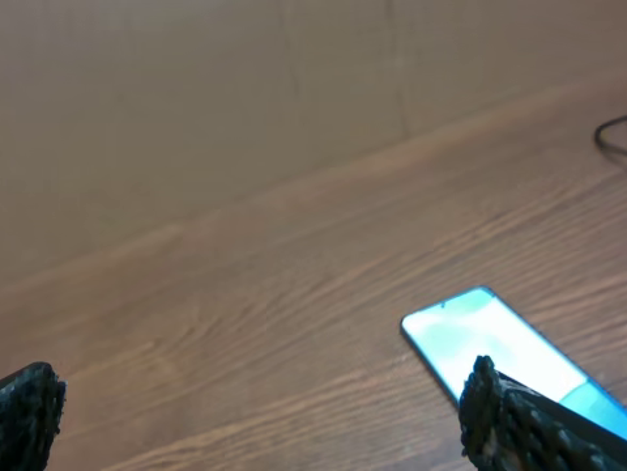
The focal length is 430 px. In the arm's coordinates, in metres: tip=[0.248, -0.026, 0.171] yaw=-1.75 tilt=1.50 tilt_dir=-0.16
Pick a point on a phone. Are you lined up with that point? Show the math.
Phone: at (468, 327)
Where the gripper would land if it went straight down: below the image
Error right in the image: about 0.105 m
Error up in the image: about 0.166 m
Image right, in the arm's axes = (cos(yaw), sin(yaw)) = (cos(-1.75), sin(-1.75)) = (-0.178, -0.984)
Image up, in the arm's axes = (-sin(yaw), cos(yaw)) = (0.984, -0.178)
Move = error right * image right + error up * image up = 0.105 * (-0.178, -0.984) + 0.166 * (0.984, -0.178) = (0.145, -0.133) m
Target = tip + move = (0.248, -0.026) + (0.145, -0.133) = (0.393, -0.159) m
Distance to move = sqrt(0.145^2 + (-0.133)^2) = 0.197 m
Lined up (within 0.02 m)? 0.197 >= 0.02, so no
